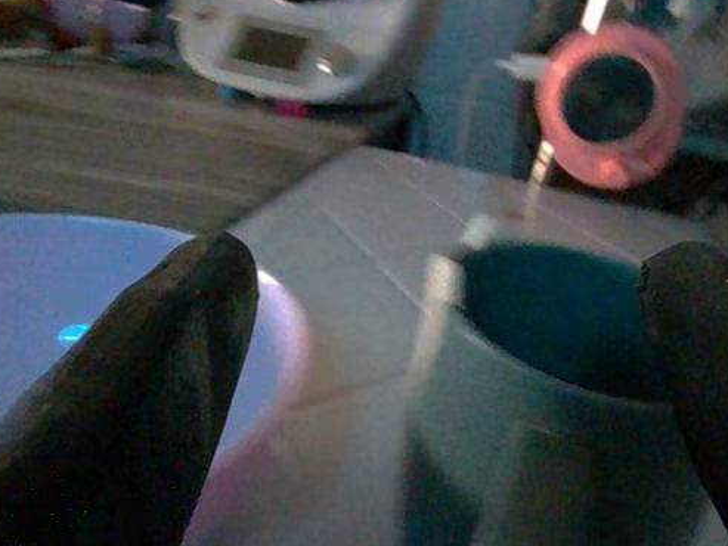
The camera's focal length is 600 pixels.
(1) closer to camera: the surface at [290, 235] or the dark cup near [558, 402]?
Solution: The dark cup near [558, 402]
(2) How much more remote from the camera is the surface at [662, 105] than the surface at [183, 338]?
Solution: 44.4 centimeters
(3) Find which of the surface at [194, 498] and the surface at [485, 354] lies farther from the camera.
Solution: The surface at [485, 354]
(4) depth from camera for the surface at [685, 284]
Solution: 8.4 centimeters
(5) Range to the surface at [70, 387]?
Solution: 6.4 centimeters
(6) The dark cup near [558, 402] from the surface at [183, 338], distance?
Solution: 6.8 centimeters
